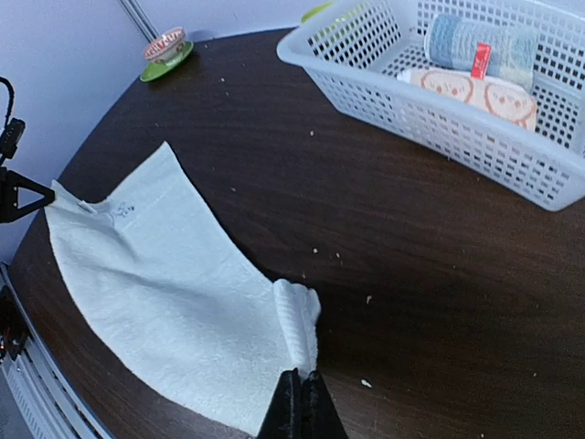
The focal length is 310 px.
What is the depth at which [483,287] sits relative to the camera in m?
0.213

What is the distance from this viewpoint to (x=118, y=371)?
275 millimetres

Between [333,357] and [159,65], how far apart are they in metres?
0.696

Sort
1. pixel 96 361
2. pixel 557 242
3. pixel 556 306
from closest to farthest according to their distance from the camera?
pixel 556 306 < pixel 557 242 < pixel 96 361

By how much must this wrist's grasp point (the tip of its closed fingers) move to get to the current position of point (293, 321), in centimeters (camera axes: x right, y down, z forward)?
(-0.3, -2.0, 0.7)

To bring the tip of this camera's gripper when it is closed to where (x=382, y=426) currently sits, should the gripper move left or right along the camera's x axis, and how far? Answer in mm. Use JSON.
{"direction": "right", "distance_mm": 61}

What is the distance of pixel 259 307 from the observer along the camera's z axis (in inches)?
10.10

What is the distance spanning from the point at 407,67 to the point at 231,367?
399mm

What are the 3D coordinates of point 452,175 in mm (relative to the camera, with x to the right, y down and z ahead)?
(150, -41, 273)

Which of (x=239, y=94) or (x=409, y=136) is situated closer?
(x=409, y=136)

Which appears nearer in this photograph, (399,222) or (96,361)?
(399,222)

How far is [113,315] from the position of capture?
28.3 centimetres

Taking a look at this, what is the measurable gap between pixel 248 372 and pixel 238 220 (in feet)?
0.526

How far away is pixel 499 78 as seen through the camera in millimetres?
273

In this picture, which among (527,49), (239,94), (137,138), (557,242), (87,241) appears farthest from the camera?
(137,138)

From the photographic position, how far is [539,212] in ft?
0.730

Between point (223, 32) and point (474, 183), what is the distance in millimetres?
663

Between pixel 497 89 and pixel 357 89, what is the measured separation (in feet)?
0.432

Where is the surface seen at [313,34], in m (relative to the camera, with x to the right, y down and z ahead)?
(0.018, -0.202, 0.301)

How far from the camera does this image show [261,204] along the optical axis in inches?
12.86

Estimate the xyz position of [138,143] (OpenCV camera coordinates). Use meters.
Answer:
(-0.281, -0.132, 0.490)

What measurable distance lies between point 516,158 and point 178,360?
0.318 metres

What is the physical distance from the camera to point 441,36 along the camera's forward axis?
11.78 inches

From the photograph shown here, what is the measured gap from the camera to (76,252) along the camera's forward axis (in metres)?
0.329

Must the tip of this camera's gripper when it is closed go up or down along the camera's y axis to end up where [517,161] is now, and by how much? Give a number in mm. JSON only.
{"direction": "up", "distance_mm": 97}

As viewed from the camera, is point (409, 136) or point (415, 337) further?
point (409, 136)

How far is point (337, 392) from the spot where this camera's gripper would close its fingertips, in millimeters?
146
